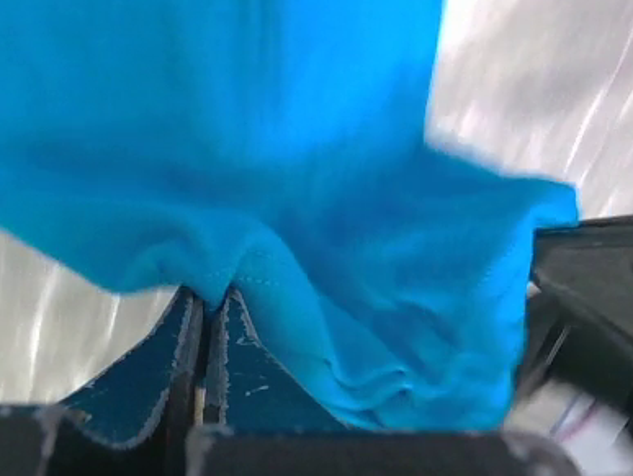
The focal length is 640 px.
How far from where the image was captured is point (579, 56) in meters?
0.37

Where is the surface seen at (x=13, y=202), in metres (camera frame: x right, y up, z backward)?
(-0.094, 0.011, -0.190)

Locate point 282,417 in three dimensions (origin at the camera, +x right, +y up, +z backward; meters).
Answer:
(-0.004, -0.022, -0.078)

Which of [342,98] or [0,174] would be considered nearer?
[0,174]

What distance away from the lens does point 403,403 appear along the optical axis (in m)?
0.24

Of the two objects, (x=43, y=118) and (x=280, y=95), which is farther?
(x=280, y=95)

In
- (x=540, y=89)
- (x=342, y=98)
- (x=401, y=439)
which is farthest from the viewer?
(x=540, y=89)

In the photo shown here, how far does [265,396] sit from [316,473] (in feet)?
0.17

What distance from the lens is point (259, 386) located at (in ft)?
0.29

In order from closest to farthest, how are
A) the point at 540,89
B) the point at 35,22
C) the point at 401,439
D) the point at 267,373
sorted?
1. the point at 401,439
2. the point at 267,373
3. the point at 35,22
4. the point at 540,89

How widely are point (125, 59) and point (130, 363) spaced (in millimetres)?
141

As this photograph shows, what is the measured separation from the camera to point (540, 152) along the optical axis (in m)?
0.38

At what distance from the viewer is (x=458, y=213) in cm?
22.2

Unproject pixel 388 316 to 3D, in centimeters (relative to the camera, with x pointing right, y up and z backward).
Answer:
(2.5, -2.7, -22.9)

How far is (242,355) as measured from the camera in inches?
3.93

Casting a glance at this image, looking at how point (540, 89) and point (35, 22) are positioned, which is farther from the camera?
point (540, 89)

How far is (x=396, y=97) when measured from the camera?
0.930ft

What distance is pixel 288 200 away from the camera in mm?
250

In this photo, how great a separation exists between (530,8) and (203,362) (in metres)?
0.29

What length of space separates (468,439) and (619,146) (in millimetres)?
446

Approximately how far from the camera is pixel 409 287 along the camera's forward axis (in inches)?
8.83

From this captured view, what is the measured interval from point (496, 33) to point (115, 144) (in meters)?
0.20
